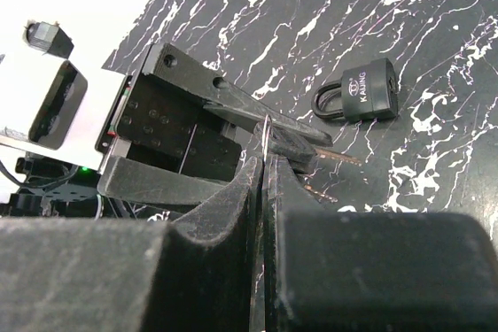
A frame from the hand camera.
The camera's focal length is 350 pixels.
> What's the minimum gripper opening that fits around the black padlock @ (367, 88)? Measure in centimeters. Digits only.
5.4
> Estimate the distance between the camera and the black padlock @ (367, 88). Measure in centimeters. Digits only.
33.0
> What's the real length of the black padlock @ (367, 88), longest dimension? Measure in centimeters. Digits only.
8.6
